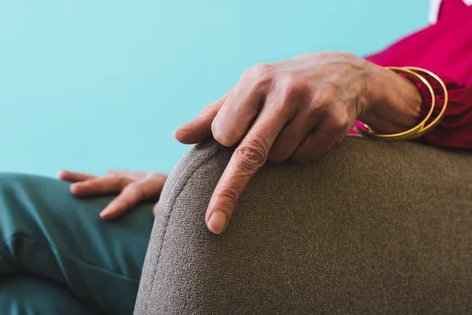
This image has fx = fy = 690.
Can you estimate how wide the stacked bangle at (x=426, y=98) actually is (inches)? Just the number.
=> 2.4
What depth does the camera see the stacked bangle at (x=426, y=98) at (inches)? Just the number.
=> 20.5
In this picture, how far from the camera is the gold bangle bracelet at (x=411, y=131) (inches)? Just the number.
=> 19.6
